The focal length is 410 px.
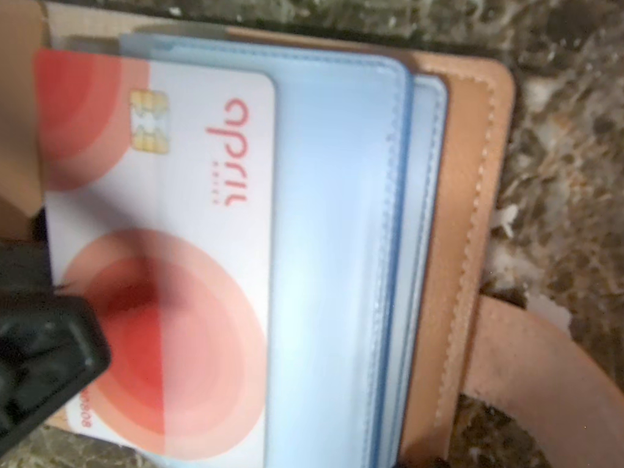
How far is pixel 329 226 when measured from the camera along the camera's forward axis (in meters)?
0.079

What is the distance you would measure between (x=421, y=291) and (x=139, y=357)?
0.067 m

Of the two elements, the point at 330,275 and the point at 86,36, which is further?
the point at 86,36

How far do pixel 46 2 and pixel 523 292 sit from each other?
123 mm

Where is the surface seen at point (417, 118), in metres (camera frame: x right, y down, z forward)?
(0.019, -0.019, 0.072)

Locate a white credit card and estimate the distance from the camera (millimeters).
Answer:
(190, 223), 91 millimeters

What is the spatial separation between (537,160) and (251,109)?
54 mm

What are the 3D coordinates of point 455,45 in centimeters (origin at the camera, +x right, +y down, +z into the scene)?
(2.8, -3.4, 7.5)

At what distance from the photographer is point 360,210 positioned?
7.6 centimetres

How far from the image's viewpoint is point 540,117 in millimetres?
70

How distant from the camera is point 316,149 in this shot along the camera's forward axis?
7.7cm

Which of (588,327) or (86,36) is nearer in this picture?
(588,327)

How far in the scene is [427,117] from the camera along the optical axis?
0.233 ft

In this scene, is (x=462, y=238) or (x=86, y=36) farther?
(x=86, y=36)

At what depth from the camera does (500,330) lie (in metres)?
0.077

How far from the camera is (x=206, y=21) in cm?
9.9

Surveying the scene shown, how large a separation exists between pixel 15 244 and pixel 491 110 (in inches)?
4.24

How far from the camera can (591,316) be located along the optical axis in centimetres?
7.1
